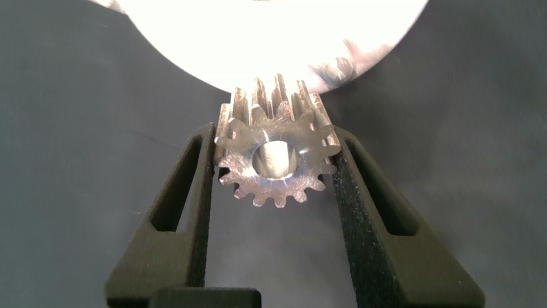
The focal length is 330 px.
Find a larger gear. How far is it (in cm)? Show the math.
Pixel: (276, 140)
Endpoints: (216, 154), (333, 130)
Size in pixels = √((333 - 216)² + (154 - 130)²) = 119 px
Real size ≈ 3.8 cm
Depth = focal length × real size / size in pixels = 330 × 3.8 / 119 = 10.5 cm
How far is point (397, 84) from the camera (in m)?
0.158
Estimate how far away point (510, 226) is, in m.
0.188
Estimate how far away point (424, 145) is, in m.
0.172
